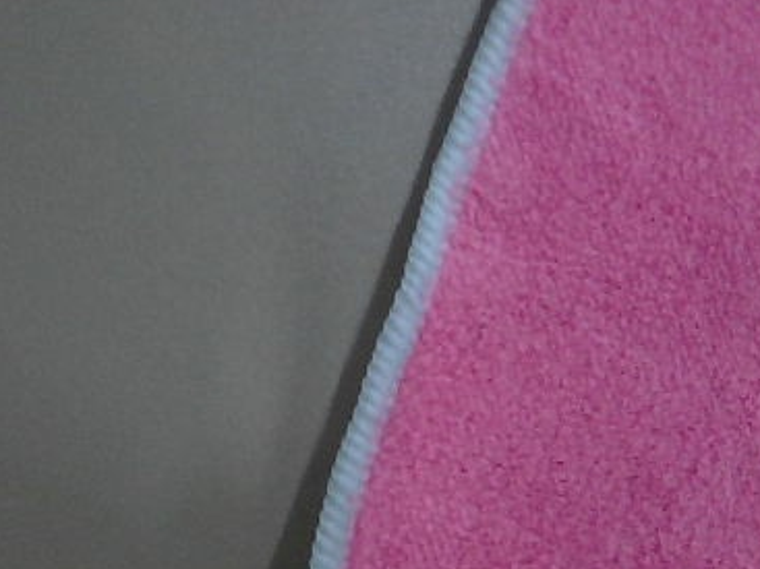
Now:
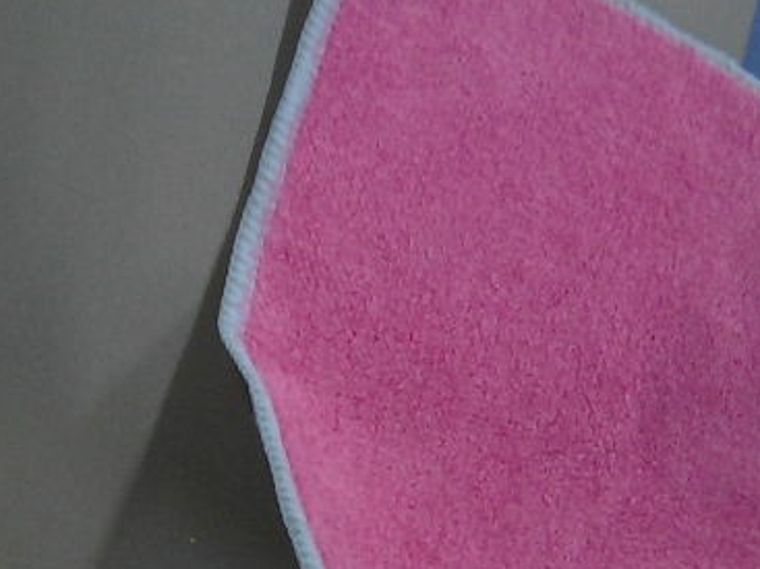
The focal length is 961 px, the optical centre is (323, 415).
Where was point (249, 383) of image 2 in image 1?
moved
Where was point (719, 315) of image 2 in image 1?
out of view
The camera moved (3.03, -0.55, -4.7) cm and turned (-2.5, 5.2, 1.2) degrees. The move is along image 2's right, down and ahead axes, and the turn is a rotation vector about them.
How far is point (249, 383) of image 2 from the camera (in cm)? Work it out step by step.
Same point in image 1: it moved, so can't triangulate
Depth by eye ≈ 21.7 cm
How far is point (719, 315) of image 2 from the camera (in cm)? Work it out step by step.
Same point in image 1: out of view, so can't triangulate
Depth by eye ≈ 27.0 cm
